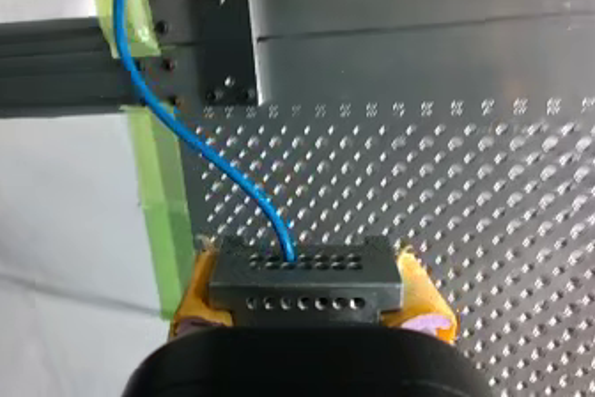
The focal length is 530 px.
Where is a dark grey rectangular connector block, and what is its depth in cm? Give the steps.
Position in the image: (333, 288)
Edges: (211, 281), (401, 281)
Span in the image = 401 - 211 = 190 px
Actual span ≈ 3.9 cm
Distance = focal length * actual span / span in the image = 530 * 3.9 / 190 = 10.9 cm
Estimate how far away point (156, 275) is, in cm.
52.3
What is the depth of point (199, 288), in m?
0.118
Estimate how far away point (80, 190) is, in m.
0.530
